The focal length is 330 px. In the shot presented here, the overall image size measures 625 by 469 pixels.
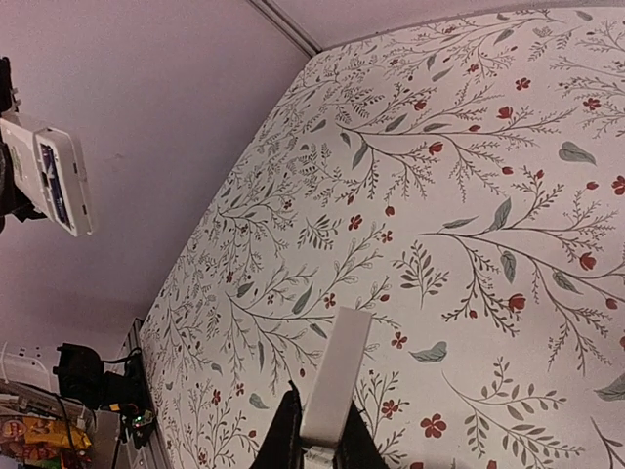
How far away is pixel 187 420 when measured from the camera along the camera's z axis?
1.167ft

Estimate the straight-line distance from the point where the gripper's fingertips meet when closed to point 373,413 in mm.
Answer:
145

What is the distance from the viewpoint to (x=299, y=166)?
17.73 inches

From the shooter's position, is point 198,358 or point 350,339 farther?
point 198,358

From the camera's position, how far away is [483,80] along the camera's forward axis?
0.923ft

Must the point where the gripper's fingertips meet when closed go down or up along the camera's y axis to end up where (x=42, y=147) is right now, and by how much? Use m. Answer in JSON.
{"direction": "up", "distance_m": 0.094}

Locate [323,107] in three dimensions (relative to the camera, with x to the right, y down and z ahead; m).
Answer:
(0.015, -0.191, 0.488)

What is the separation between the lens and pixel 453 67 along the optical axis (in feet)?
1.058

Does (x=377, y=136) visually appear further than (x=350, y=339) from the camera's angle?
Yes

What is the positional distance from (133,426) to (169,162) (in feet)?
1.601

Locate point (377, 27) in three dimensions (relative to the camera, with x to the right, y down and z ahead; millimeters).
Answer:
(116, -374, 524)

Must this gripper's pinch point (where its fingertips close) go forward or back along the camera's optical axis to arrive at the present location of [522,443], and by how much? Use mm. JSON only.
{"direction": "forward", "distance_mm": 41}

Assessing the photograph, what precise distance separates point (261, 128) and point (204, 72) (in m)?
0.170

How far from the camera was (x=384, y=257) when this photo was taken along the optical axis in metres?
0.274

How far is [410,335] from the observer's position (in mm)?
223

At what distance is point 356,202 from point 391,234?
2.54 inches

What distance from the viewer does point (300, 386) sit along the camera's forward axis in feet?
0.878

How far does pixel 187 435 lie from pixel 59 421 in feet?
1.888

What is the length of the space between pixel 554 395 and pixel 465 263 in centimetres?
11.0

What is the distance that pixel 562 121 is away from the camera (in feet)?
0.661

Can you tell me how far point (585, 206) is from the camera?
0.552ft

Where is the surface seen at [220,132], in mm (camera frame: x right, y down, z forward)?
(-195, -208, 654)

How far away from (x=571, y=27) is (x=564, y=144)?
16.0 cm

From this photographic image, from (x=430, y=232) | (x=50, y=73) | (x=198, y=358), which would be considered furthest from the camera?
(x=50, y=73)

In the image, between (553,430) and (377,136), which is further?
(377,136)

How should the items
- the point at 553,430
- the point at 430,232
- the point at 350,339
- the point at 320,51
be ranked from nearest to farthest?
1. the point at 350,339
2. the point at 553,430
3. the point at 430,232
4. the point at 320,51

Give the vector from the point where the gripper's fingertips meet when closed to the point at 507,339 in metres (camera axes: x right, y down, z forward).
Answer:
(0.116, 0.013, 0.080)
